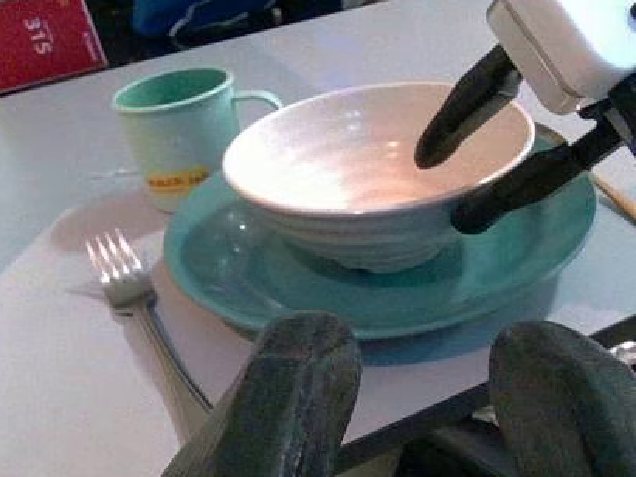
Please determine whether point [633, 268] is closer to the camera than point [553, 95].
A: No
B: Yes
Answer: A
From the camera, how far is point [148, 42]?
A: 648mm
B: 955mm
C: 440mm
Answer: B
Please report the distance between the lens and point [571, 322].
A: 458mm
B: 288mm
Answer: B
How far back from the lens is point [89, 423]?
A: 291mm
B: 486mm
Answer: A
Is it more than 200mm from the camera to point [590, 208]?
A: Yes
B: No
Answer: A
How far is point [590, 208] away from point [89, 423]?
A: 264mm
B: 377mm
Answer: A
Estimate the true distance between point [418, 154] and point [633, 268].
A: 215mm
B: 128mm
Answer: B
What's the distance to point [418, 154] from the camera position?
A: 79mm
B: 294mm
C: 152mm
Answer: B
